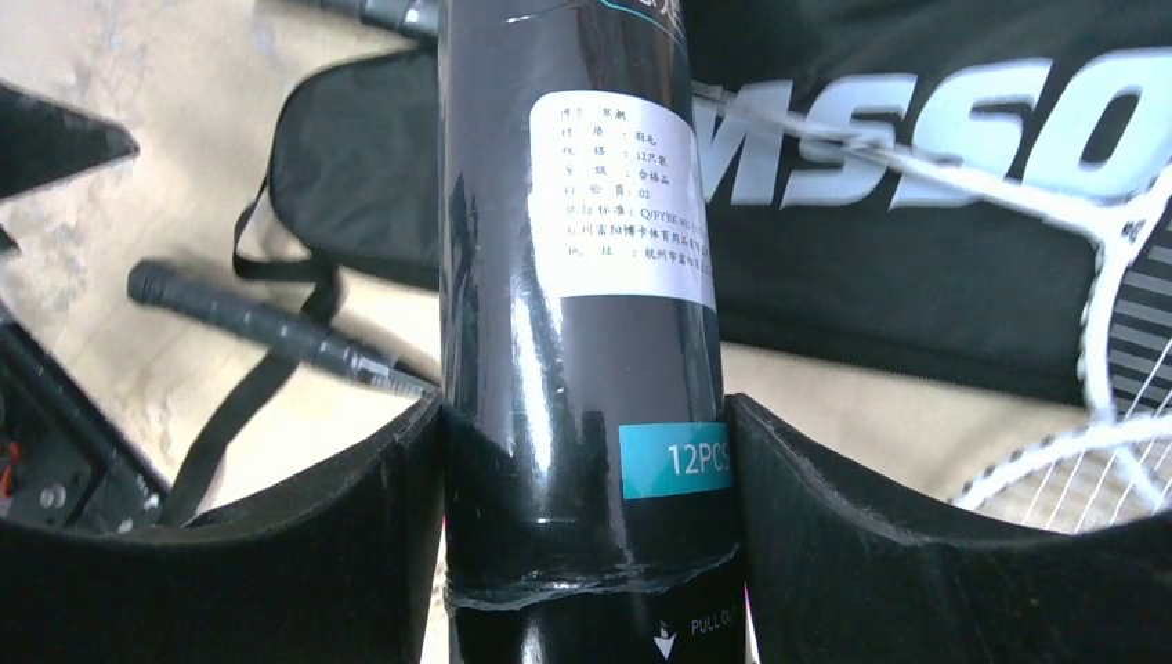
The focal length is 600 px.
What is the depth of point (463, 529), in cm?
11.4
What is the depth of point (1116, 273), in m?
0.21
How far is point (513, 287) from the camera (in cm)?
11.8
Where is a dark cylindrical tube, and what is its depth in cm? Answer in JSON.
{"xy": [596, 531], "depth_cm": 10.5}
